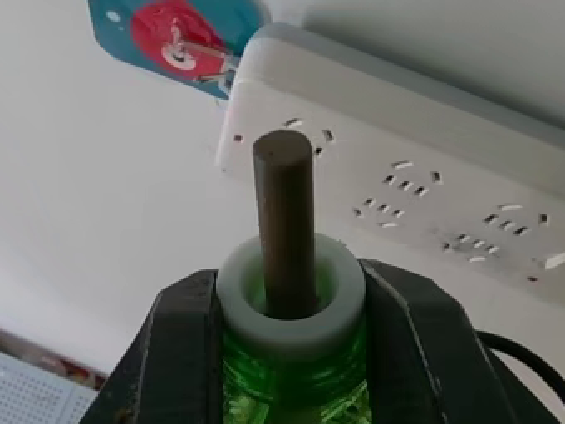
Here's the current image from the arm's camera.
Query: camera distance: the spot at (137, 83) less than the spot at (203, 311)?
Result: no
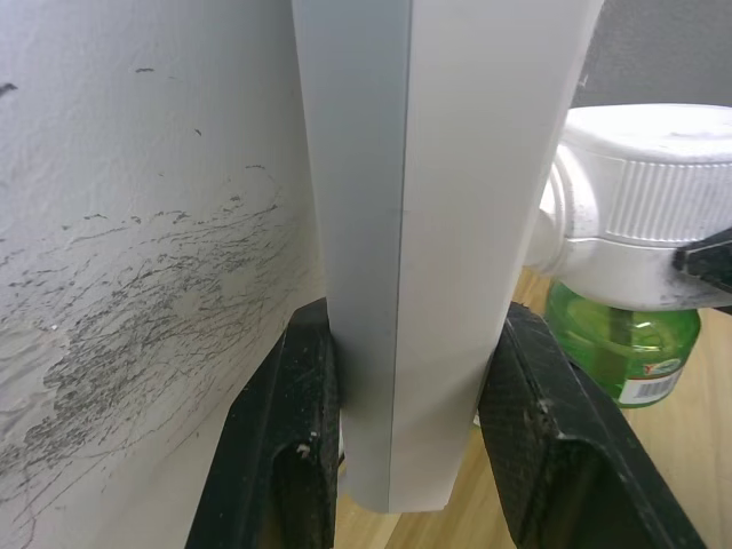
Query: camera distance: the spot at (53, 343) less than the strip @ (446, 229)?
Result: no
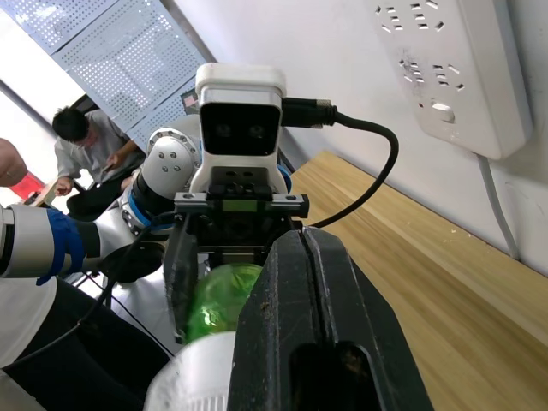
Query: camera distance: the heater @ (198, 377) less than the spot at (309, 314)?
Result: no
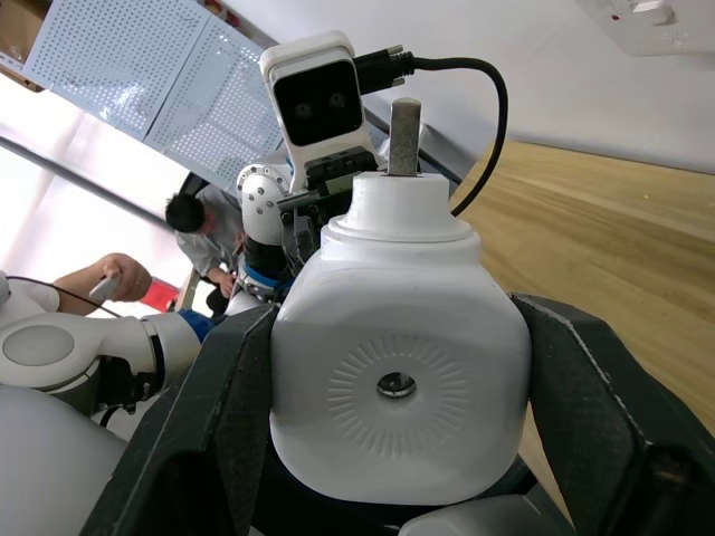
Query: camera distance: the heater @ (398, 373) less than the spot at (200, 25)?
Result: yes
